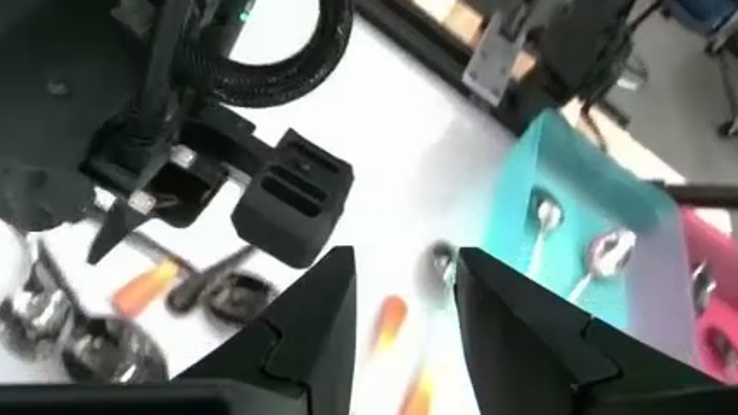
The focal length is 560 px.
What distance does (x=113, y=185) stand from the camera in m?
0.13

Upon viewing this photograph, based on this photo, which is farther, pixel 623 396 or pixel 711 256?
pixel 711 256

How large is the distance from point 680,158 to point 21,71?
10.395 ft

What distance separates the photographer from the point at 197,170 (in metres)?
0.19

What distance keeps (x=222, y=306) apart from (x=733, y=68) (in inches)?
180.71

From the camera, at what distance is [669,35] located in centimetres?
377.8

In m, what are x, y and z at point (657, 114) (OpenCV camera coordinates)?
(1.527, -0.493, 2.969)

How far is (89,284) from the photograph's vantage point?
31.6cm

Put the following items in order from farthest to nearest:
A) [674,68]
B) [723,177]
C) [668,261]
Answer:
[674,68], [723,177], [668,261]

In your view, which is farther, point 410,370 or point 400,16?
point 400,16

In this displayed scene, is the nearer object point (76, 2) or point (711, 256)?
point (76, 2)

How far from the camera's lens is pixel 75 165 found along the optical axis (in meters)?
0.12

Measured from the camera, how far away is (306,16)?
54.8 centimetres

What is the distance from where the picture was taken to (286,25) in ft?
1.72

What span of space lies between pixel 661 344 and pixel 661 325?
0.02 meters

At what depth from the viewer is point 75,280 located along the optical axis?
31.2cm

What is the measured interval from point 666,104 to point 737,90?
1.07 metres

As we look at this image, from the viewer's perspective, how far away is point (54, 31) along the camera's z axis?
13.3 cm

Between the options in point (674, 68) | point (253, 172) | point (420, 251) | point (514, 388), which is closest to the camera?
point (514, 388)

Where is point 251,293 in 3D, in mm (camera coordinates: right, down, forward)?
(-75, 54, 357)

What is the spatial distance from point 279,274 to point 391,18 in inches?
13.81

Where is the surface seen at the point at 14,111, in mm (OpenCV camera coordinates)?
(-79, -21, 121)

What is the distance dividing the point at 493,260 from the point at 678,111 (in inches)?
138.75
